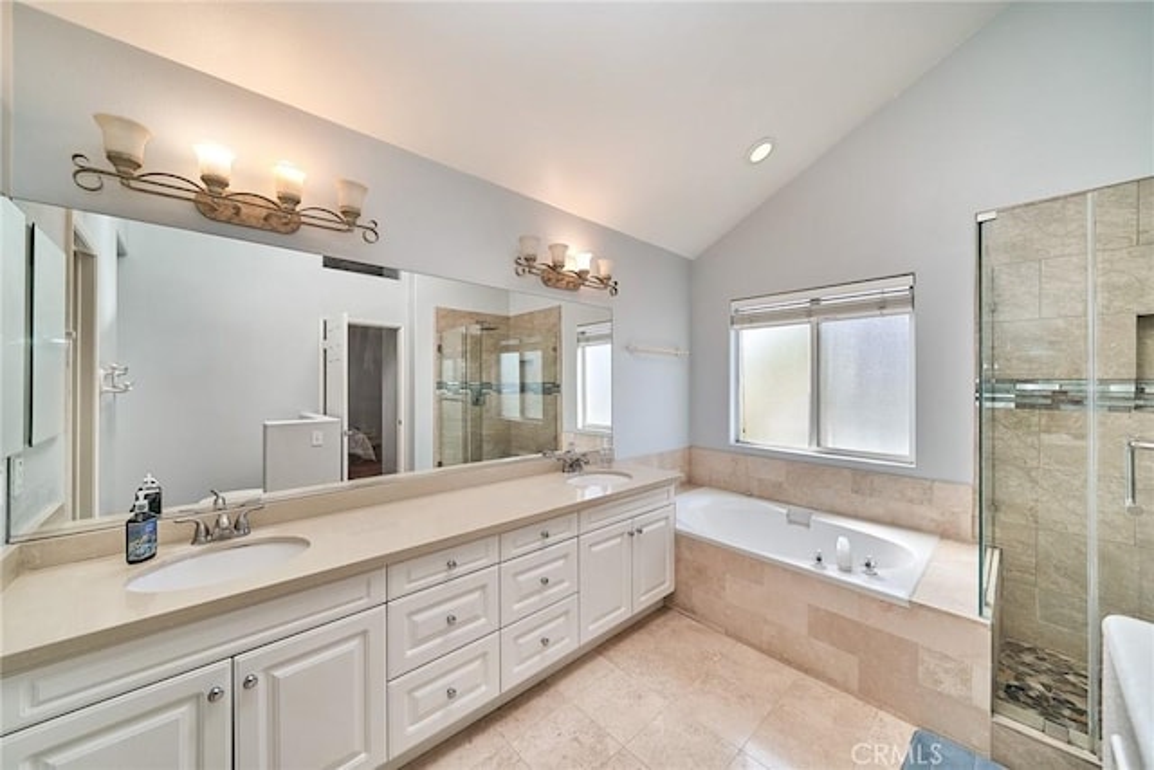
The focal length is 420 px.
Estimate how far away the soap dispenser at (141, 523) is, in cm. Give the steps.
Edge pixels: (141, 490), (141, 563)
Actual size ≈ 21.9 cm
Size in the image = 563 - 490 = 73 px
Distance from the camera = focal length * actual size / size in the image = 420 * 21.9 / 73 = 126.0 cm
